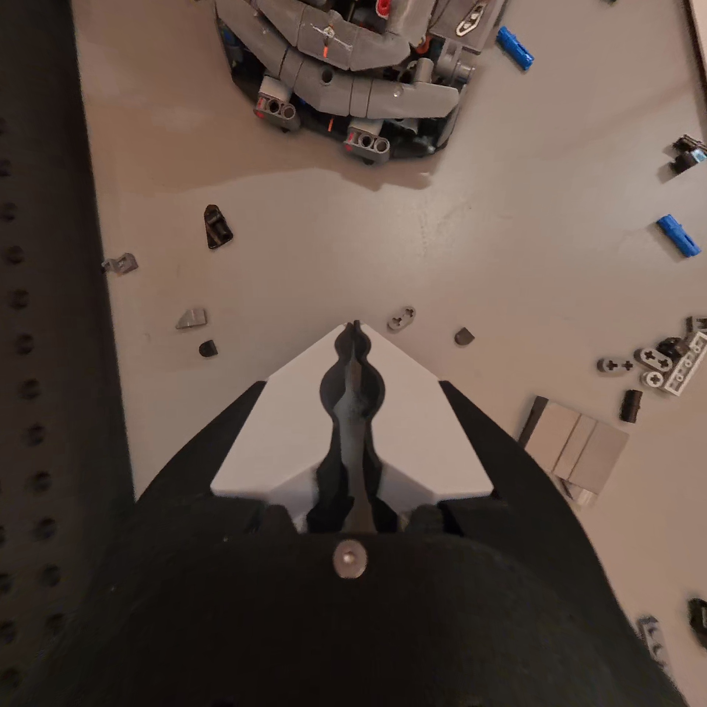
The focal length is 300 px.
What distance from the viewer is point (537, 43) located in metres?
0.16

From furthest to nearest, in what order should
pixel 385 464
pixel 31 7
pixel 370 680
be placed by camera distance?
1. pixel 31 7
2. pixel 385 464
3. pixel 370 680

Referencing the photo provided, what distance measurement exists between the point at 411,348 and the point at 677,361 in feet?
0.42

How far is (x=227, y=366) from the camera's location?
6.19 inches

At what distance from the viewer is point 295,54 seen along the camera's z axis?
130 millimetres

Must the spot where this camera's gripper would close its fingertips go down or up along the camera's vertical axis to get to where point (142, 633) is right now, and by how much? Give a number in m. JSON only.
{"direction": "down", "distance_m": 0.054}

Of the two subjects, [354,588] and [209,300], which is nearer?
[354,588]

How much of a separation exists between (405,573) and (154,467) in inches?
6.25

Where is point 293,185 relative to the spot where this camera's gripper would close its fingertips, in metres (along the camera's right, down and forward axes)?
(-0.033, -0.075, 0.007)

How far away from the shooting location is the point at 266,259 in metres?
0.16

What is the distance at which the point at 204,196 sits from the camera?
0.528ft

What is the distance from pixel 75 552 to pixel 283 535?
0.16m

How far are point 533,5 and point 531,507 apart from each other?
9.59 inches

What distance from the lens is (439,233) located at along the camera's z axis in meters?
0.15

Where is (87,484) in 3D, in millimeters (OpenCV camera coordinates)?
(-127, 63, 142)

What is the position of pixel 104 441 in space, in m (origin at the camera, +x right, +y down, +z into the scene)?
(-0.124, 0.044, 0.148)

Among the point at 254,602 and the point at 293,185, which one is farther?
the point at 293,185

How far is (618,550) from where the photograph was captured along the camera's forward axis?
0.14 metres

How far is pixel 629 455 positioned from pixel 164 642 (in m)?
0.20

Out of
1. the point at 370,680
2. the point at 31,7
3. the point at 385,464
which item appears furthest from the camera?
the point at 31,7

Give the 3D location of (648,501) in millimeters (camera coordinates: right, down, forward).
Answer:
(145, 73, 146)

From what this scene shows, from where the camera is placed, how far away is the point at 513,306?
0.15 m

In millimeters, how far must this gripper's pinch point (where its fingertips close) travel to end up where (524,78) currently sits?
158

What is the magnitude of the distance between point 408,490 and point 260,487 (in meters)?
0.03

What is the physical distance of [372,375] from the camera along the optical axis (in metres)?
0.10

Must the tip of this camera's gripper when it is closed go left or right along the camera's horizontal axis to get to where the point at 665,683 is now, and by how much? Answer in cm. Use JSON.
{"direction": "right", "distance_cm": 4.2}

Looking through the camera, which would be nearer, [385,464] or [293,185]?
[385,464]
